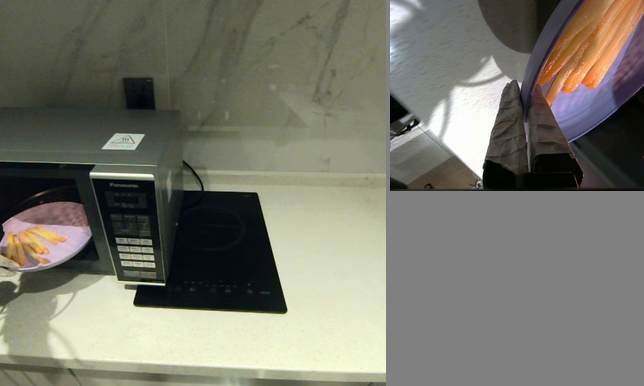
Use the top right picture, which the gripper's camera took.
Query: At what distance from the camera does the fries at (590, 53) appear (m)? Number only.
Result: 0.154
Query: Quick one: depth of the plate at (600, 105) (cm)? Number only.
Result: 23.4
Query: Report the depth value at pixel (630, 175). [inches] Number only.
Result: 7.7
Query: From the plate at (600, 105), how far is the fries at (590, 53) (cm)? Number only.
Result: 10.5
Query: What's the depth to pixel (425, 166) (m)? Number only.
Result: 1.631
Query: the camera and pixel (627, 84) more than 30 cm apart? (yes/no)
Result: no
